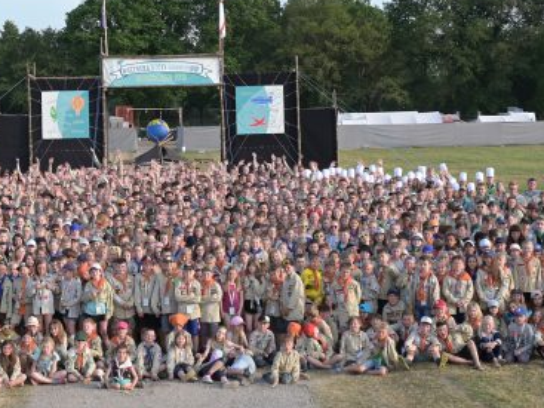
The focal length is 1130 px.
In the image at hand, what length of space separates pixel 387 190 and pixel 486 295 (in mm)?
9846

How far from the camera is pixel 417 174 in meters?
29.4

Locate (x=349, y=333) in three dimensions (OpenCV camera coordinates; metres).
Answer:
(0.98, 1.67, 15.20)

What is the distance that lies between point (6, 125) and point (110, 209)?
13.7m

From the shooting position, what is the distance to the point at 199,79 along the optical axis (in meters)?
35.7

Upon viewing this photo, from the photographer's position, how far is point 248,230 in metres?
19.4

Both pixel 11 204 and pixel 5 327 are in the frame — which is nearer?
pixel 5 327

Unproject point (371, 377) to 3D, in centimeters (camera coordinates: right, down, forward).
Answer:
(121, 215, 1463)

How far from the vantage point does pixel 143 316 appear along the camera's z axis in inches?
616

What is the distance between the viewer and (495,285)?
1593 cm

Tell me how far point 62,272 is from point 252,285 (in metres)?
2.63

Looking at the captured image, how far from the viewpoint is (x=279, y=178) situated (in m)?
28.1

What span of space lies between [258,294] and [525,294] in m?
3.81

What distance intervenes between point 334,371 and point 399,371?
2.69 feet

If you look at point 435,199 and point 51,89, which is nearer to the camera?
point 435,199

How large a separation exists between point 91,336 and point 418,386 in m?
4.05

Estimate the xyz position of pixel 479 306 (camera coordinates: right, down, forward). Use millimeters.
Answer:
(2758, 1356, 15924)

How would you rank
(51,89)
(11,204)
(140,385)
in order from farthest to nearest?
(51,89) → (11,204) → (140,385)

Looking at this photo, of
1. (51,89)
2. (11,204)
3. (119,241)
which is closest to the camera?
(119,241)

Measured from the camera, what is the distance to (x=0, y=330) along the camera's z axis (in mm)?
15277

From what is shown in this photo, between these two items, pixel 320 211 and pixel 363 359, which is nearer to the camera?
pixel 363 359

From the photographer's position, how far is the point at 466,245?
17.7 meters

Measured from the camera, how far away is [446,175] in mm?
28397
